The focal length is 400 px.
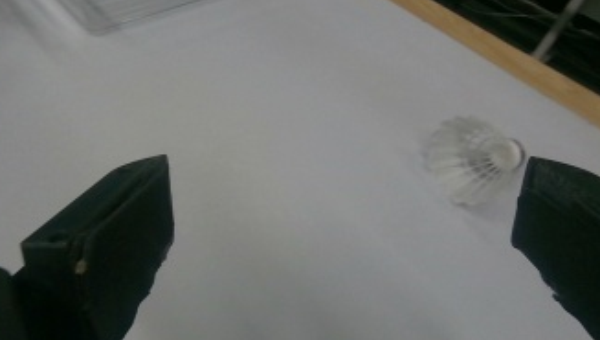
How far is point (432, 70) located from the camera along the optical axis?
15.17 inches

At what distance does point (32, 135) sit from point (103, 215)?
258 mm

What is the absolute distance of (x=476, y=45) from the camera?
0.452m

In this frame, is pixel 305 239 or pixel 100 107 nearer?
pixel 305 239

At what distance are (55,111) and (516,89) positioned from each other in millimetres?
404

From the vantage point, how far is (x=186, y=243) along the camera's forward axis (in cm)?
24.1

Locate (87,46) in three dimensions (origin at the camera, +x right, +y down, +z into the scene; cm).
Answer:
(-18.1, -10.5, 33.5)

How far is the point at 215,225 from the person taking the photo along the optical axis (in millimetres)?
252

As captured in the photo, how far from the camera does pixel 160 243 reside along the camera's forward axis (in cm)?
8.2

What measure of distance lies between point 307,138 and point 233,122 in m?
0.058

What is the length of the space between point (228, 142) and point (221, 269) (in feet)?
0.322

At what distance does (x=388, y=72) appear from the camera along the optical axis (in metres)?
0.374

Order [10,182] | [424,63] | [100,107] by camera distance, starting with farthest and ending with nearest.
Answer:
[424,63] → [100,107] → [10,182]

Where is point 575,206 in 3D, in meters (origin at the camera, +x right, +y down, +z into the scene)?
(0.050, 0.007, 0.072)

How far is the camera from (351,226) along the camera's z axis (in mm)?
265

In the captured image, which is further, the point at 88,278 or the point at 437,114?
the point at 437,114

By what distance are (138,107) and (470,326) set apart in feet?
0.889

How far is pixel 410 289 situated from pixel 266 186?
11.3cm

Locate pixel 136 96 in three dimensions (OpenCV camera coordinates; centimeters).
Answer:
(-12.7, -5.7, 30.9)

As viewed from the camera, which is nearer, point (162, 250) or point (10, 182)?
point (162, 250)

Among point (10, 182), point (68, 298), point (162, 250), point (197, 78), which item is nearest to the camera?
point (68, 298)

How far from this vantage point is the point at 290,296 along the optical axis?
0.231 m

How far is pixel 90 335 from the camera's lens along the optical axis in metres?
0.064
